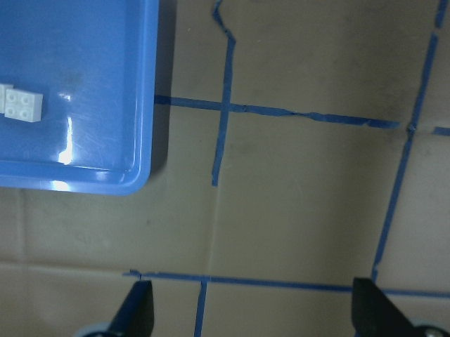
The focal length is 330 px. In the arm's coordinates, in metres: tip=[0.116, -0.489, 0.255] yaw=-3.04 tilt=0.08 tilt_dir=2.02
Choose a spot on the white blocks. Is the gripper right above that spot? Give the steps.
White blocks: pixel (21, 103)
Where the gripper would land: (230, 175)
Error right in the picture ≈ -0.238 m
Error up in the picture ≈ 0.096 m
Picture right, in the arm's axes = (cos(yaw), sin(yaw)) = (cos(-3.04), sin(-3.04)) = (-0.995, -0.101)
Picture up, in the arm's axes = (-sin(yaw), cos(yaw)) = (0.101, -0.995)
Move = error right * picture right + error up * picture up = -0.238 * (-0.995, -0.101) + 0.096 * (0.101, -0.995) = (0.247, -0.071) m
Target = tip + move = (0.116, -0.489) + (0.247, -0.071) = (0.363, -0.560) m
Length of the move = sqrt(0.247^2 + (-0.071)^2) = 0.257 m
Lined up (within 0.02 m)? 0.257 >= 0.02, so no
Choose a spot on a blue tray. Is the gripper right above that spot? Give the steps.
Blue tray: pixel (144, 104)
Where the gripper would land: (230, 175)
Error right in the picture ≈ -0.096 m
Error up in the picture ≈ 0.091 m
Picture right, in the arm's axes = (cos(yaw), sin(yaw)) = (cos(-3.04), sin(-3.04)) = (-0.995, -0.101)
Picture up, in the arm's axes = (-sin(yaw), cos(yaw)) = (0.101, -0.995)
Move = error right * picture right + error up * picture up = -0.096 * (-0.995, -0.101) + 0.091 * (0.101, -0.995) = (0.105, -0.081) m
Target = tip + move = (0.116, -0.489) + (0.105, -0.081) = (0.221, -0.570) m
Length of the move = sqrt(0.105^2 + (-0.081)^2) = 0.133 m
Lined up (within 0.02 m)? 0.133 >= 0.02, so no
